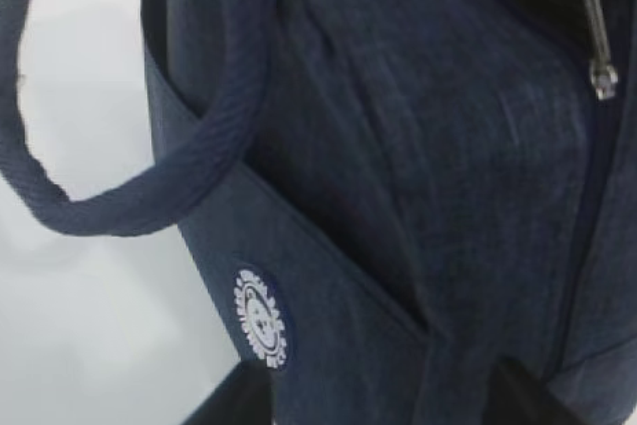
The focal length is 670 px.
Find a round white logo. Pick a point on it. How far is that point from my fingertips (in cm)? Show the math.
Where the fingertips would meet: at (377, 406), depth ≈ 12.0 cm
Round white logo: at (259, 312), depth ≈ 22.4 cm
Ahead = object depth - fingertip depth = 22.4 - 12.0 = 10.4 cm
Right of the fingertips ≈ -3.7 cm
Down from the fingertips ≈ -0.4 cm
Straight-line distance = √(ahead² + right² + down²) = √(10.4² + (-3.7)² + (-0.4)²) = 11.0 cm
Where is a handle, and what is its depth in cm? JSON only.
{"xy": [164, 194], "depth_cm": 17.2}
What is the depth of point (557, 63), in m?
0.14
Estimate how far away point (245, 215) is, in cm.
20.7
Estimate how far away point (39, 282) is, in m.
0.33
